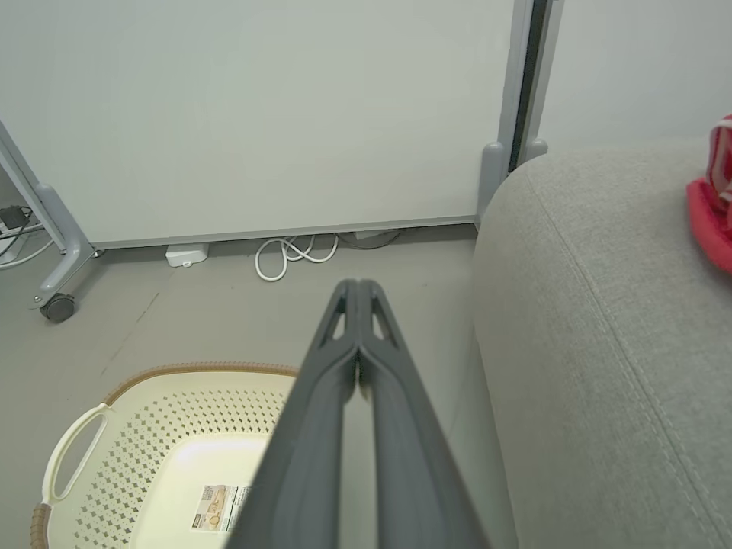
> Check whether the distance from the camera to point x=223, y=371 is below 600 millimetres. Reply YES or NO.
YES.
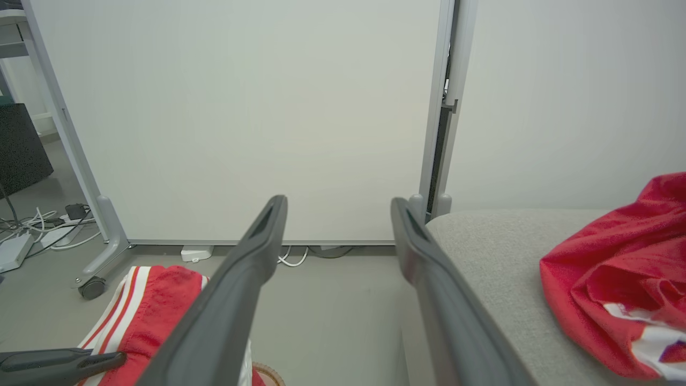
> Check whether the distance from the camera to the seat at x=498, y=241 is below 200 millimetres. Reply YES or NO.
NO.
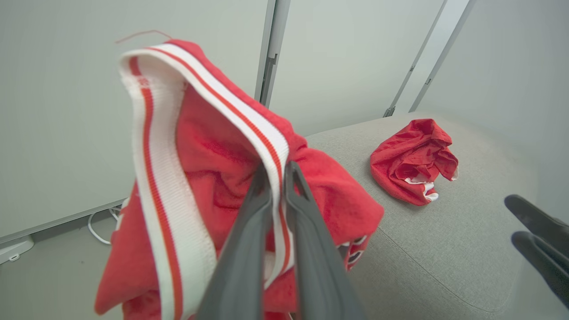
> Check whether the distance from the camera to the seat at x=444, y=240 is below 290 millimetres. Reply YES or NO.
NO.
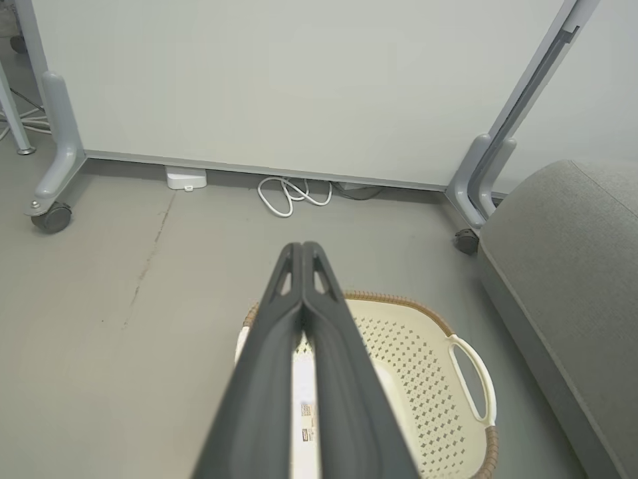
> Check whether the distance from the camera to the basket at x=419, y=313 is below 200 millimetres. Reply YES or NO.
NO.
